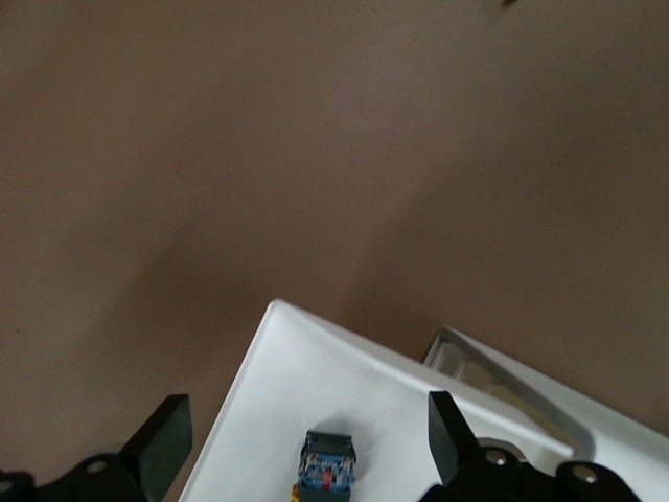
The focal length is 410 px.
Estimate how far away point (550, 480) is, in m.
0.101
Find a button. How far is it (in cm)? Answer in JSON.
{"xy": [326, 463], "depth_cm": 25.0}
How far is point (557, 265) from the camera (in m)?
0.507
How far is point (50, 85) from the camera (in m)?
0.462
